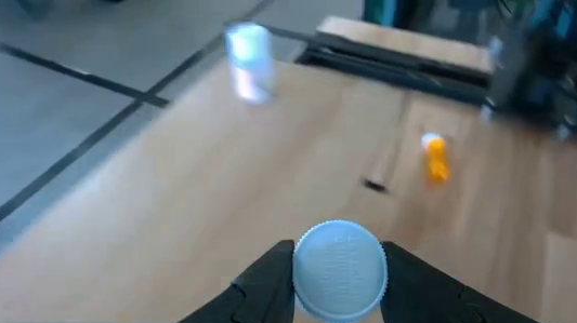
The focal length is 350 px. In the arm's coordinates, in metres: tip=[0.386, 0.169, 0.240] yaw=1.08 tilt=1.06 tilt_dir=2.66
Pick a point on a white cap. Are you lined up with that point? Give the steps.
White cap: pixel (340, 258)
Going straight down, the gripper lands at: (342, 258)
Error right in the image ≈ -0.001 m
Error up in the image ≈ -0.009 m
Image right, in the arm's axes = (cos(yaw), sin(yaw)) = (cos(1.08), sin(1.08)) = (0.471, 0.882)
Image up, in the arm's axes = (-sin(yaw), cos(yaw)) = (-0.882, 0.471)
Move = error right × image right + error up × image up = -0.001 × (0.471, 0.882) + (-0.009) × (-0.882, 0.471) = (0.007, -0.005) m
Goal = tip + move = (0.386, 0.169) + (0.007, -0.005) = (0.393, 0.164) m
Distance to move = √(0.007² + (-0.005)²) = 0.009 m
Lined up (within 0.02 m)? 0.009 < 0.02, so yes
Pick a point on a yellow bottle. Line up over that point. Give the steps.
Yellow bottle: pixel (433, 144)
Going straight down, the gripper lands at: (342, 258)
Error right in the image ≈ 0.152 m
Error up in the image ≈ 0.306 m
Image right, in the arm's axes = (cos(yaw), sin(yaw)) = (cos(1.08), sin(1.08)) = (0.471, 0.882)
Image up, in the arm's axes = (-sin(yaw), cos(yaw)) = (-0.882, 0.471)
Move = error right × image right + error up × image up = 0.152 × (0.471, 0.882) + 0.306 × (-0.882, 0.471) = (-0.198, 0.278) m
Goal = tip + move = (0.386, 0.169) + (-0.198, 0.278) = (0.188, 0.447) m
Distance to move = √((-0.198)² + 0.278²) = 0.341 m
Lined up to begin with (within 0.02 m)? 0.341 ≥ 0.02, so no
